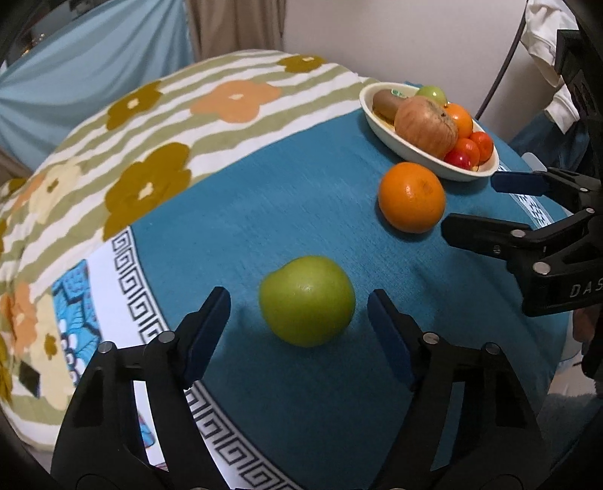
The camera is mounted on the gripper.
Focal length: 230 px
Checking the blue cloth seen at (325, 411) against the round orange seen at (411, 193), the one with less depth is the blue cloth.
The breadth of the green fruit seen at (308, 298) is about 48 mm.
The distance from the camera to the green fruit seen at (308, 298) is 104 mm.
